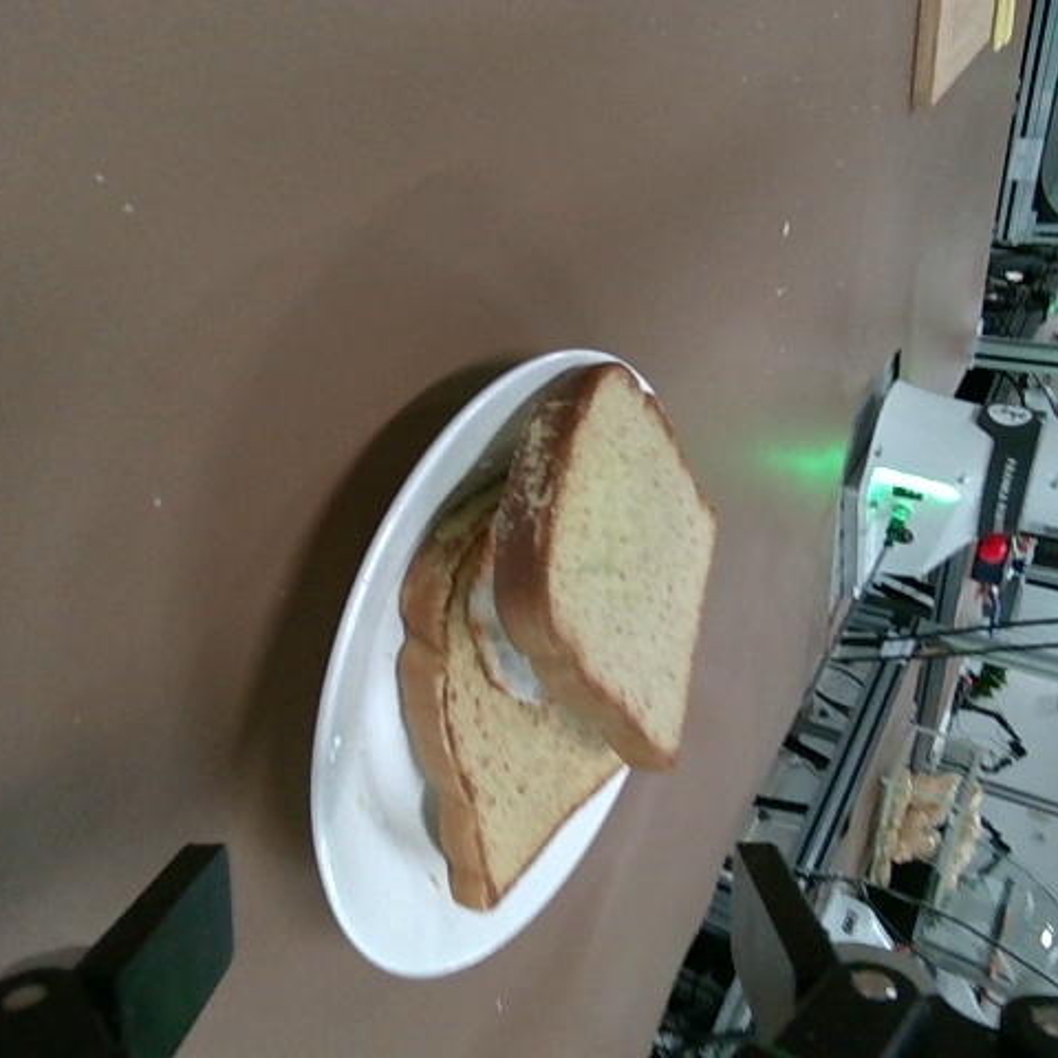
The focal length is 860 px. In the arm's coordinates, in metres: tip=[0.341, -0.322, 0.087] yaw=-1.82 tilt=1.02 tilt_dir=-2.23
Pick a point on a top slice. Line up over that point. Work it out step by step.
Top slice: at (609, 563)
Where the gripper would land: (181, 706)
Error right in the image ≈ 0.118 m
Error up in the image ≈ 0.004 m
Image right, in the arm's axes = (cos(yaw), sin(yaw)) = (cos(-1.82), sin(-1.82)) = (-0.247, -0.969)
Image up, in the arm's axes = (-sin(yaw), cos(yaw)) = (0.969, -0.247)
Move = error right × image right + error up × image up = 0.118 × (-0.247, -0.969) + 0.004 × (0.969, -0.247) = (-0.025, -0.115) m
New position = tip + move = (0.341, -0.322) + (-0.025, -0.115) = (0.316, -0.437) m
Length of the move = √((-0.025)² + (-0.115)²) = 0.118 m
Lined up before moving (within 0.02 m)? 0.118 ≥ 0.02, so no
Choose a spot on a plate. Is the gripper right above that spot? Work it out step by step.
Plate: at (366, 851)
Where the gripper would land: (181, 706)
Error right in the image ≈ 0.038 m
Error up in the image ≈ -0.071 m
Image right, in the arm's axes = (cos(yaw), sin(yaw)) = (cos(-1.82), sin(-1.82)) = (-0.247, -0.969)
Image up, in the arm's axes = (-sin(yaw), cos(yaw)) = (0.969, -0.247)
Move = error right × image right + error up × image up = 0.038 × (-0.247, -0.969) + (-0.071) × (0.969, -0.247) = (-0.078, -0.019) m
New position = tip + move = (0.341, -0.322) + (-0.078, -0.019) = (0.263, -0.341) m
Length of the move = √((-0.078)² + (-0.019)²) = 0.080 m
Lined up (within 0.02 m)? 0.080 ≥ 0.02, so no
